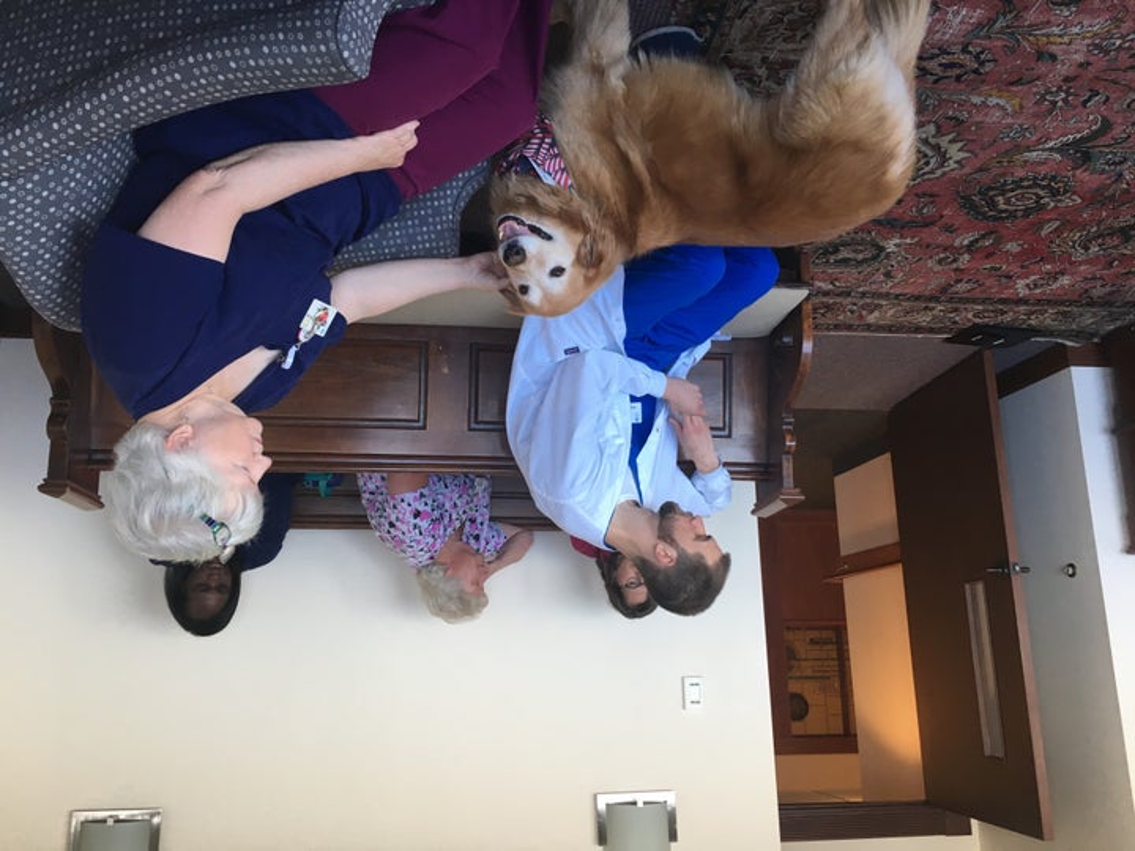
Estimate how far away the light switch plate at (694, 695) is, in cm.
289.6
